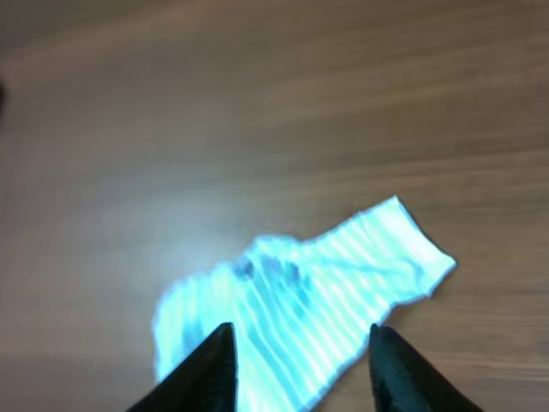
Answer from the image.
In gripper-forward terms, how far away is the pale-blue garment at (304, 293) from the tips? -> 14 centimetres.
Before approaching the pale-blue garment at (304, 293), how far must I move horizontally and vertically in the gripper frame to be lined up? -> 1 centimetre left and 9 centimetres down.
